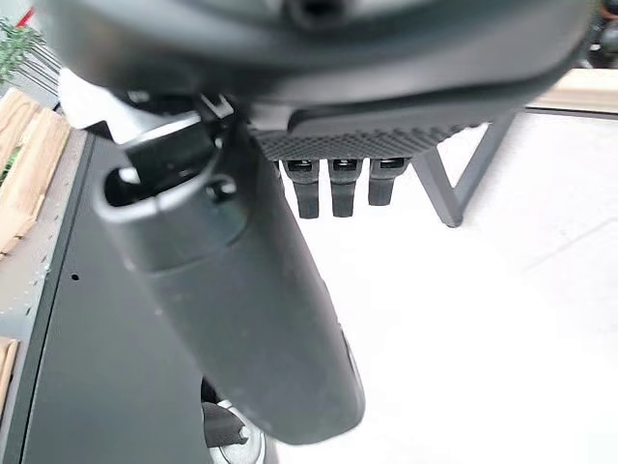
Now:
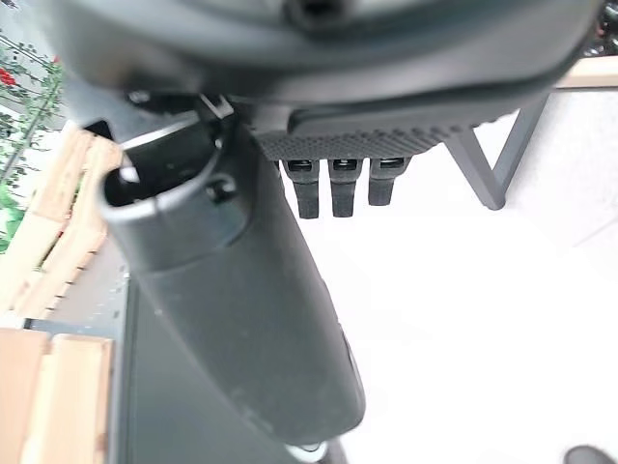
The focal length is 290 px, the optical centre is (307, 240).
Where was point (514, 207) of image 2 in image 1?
[471, 226]
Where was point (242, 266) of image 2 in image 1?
on the gripper
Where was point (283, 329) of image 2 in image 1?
on the gripper
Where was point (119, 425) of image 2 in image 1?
[12, 441]
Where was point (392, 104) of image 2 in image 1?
on the gripper
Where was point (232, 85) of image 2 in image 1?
on the gripper
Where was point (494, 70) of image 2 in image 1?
on the gripper
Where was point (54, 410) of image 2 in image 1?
out of view
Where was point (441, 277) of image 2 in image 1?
[396, 292]
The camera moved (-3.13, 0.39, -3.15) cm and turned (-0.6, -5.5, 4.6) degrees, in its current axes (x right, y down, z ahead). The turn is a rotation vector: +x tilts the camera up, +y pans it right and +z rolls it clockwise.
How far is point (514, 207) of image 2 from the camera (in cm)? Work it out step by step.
In image 1: (471, 226)
Lens distortion: small
Corrected for the turn = (471, 226) rotated by (0.6, 5.5, -4.6) degrees = (508, 207)
Parallax in x = 508 − 514 = -6 px, too small to triangulate
Depth ≈ 49.8 cm
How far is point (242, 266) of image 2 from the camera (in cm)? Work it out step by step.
In image 1: it moves with the camera, so can't triangulate
Depth ≈ 5.5 cm
